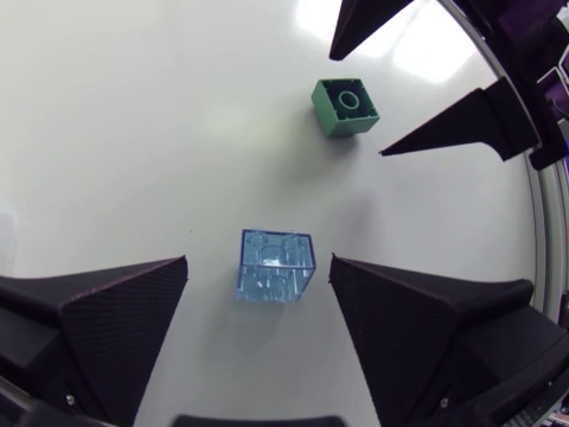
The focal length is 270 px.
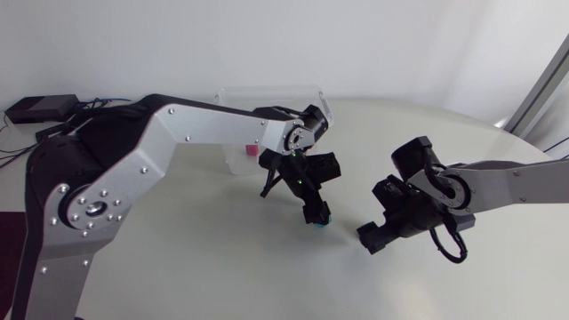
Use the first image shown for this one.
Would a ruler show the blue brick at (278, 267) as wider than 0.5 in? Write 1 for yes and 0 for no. 1
